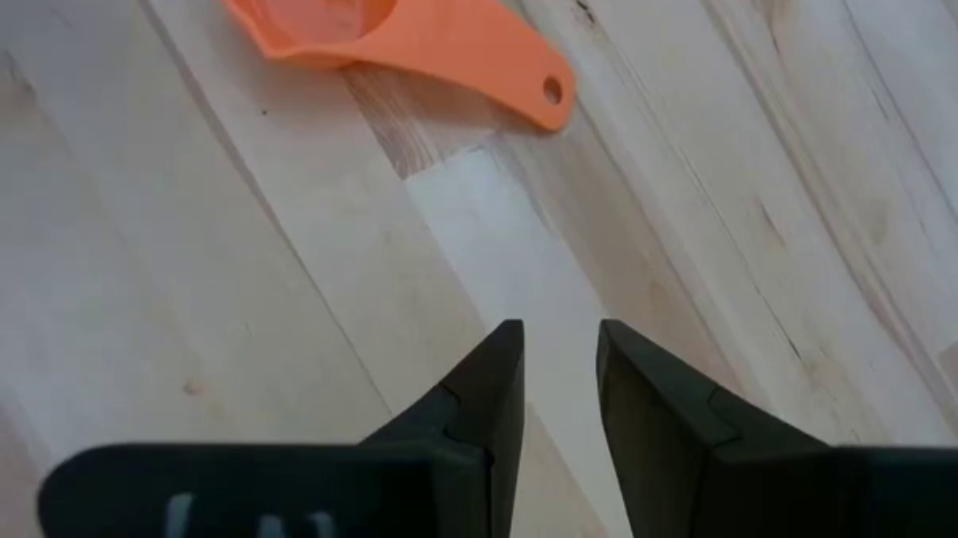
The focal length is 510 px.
Is it an upward or downward move in the gripper's image to point at the small orange-red plastic scoop-cup?
Answer:
up
Measured only along the gripper's pointing direction, how far away from the fingertips is the small orange-red plastic scoop-cup?
Answer:
3.4 inches
Sideways distance, fingertips to the small orange-red plastic scoop-cup?
Answer:
left: 1.9 inches
